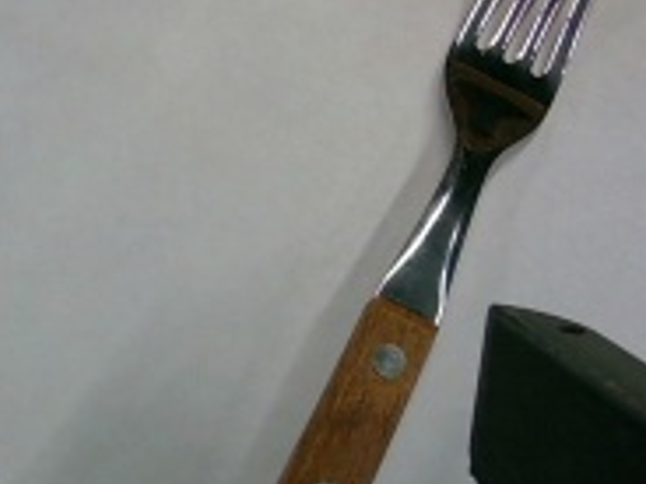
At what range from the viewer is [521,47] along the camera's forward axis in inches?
7.07

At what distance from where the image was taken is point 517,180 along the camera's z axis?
0.557 ft

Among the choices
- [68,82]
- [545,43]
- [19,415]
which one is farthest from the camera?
[545,43]

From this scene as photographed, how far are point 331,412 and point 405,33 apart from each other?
0.086 metres

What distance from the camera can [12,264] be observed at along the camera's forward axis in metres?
0.138

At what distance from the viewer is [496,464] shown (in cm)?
10.0

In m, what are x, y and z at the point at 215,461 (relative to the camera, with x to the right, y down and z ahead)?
(-0.020, 0.040, 0.136)

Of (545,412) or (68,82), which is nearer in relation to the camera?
(545,412)

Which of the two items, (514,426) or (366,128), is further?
(366,128)

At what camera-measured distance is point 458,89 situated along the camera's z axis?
172 mm

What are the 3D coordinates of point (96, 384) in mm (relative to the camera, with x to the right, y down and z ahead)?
(-42, 26, 135)

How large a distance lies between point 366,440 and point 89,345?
2.09 inches

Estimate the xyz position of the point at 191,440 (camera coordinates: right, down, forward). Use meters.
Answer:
(-0.024, 0.036, 0.136)

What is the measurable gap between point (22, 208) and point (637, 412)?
111 millimetres

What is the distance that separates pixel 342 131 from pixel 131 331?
6.1 cm

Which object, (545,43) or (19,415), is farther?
(545,43)

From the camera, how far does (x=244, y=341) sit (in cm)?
14.5

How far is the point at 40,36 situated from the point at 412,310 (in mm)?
93

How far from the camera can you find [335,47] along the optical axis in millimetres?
170

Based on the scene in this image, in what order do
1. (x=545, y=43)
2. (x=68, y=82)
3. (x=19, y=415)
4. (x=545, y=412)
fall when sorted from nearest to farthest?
(x=545, y=412)
(x=19, y=415)
(x=68, y=82)
(x=545, y=43)

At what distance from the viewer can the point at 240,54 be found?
164 mm

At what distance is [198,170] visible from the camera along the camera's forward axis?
153 millimetres

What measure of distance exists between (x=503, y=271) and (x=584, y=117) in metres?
0.041
